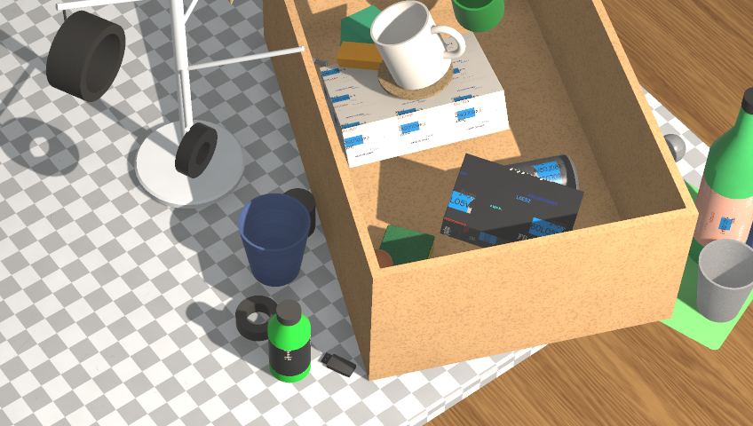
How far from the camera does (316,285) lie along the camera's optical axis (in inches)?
95.13

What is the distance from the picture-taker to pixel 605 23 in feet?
7.90

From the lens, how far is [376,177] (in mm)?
2523

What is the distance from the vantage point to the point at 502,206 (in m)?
2.36

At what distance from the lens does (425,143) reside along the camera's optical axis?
95.33 inches

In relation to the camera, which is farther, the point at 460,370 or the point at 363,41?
the point at 363,41

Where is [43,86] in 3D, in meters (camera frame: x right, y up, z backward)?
(-0.464, 0.176, -2.612)

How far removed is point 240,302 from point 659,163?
0.56m

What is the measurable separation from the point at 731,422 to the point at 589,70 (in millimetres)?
1080

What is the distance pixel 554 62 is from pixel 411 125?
34.2 cm

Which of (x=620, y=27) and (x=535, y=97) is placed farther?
(x=620, y=27)

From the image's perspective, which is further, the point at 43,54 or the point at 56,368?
the point at 43,54

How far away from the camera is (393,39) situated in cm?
243.4

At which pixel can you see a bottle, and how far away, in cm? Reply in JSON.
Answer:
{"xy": [289, 343], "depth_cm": 225.7}

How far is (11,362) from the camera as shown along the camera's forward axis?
2333 mm

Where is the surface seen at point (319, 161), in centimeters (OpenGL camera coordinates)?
(-7.3, 6.6, -238.8)

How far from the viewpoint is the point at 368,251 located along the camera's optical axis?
2178 mm

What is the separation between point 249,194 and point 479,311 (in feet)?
1.32
